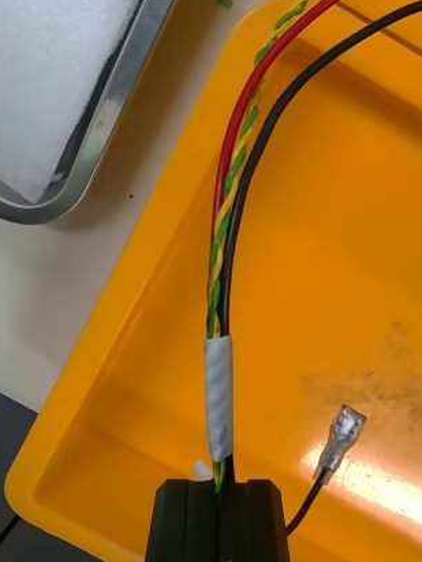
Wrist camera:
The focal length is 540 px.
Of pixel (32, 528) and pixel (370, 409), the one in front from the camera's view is pixel (370, 409).
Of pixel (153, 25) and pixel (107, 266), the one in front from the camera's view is pixel (153, 25).
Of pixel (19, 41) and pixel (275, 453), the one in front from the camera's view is pixel (19, 41).
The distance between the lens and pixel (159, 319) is 320 millimetres.
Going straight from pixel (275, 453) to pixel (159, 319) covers 114 millimetres.
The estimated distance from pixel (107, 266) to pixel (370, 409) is 176 millimetres.
